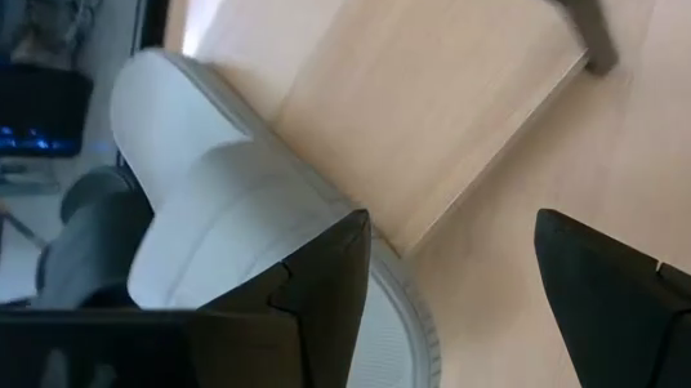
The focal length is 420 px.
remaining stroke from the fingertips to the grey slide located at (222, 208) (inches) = 2
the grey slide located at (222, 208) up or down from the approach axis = down
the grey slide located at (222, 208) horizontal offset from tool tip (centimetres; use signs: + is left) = 9
